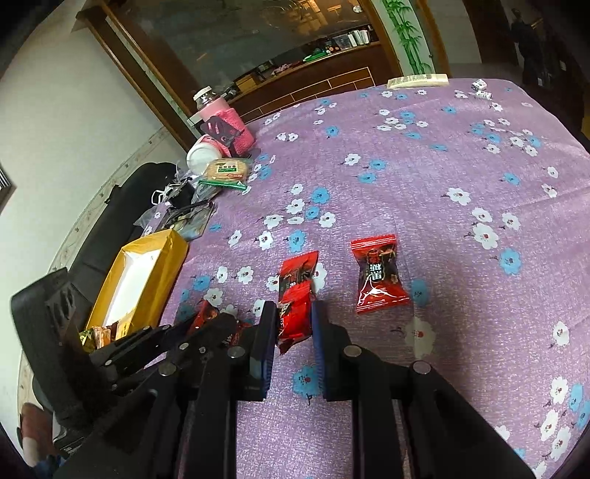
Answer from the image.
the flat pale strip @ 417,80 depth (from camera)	13 inches
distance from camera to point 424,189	8 inches
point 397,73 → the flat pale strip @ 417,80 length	25 inches
